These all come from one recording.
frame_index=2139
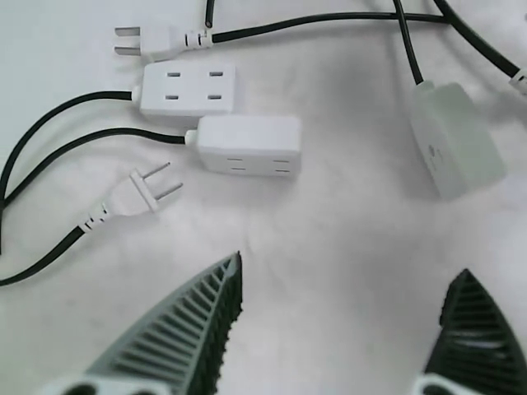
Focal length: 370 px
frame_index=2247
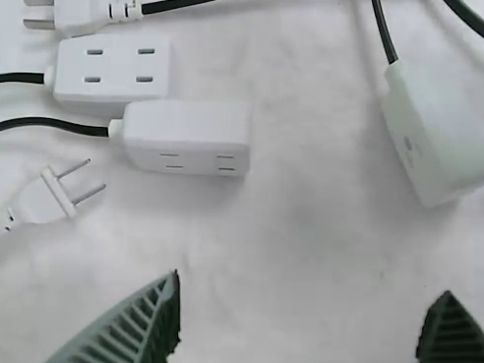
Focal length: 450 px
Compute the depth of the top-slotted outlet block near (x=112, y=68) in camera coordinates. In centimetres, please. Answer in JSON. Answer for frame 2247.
{"value_cm": 17}

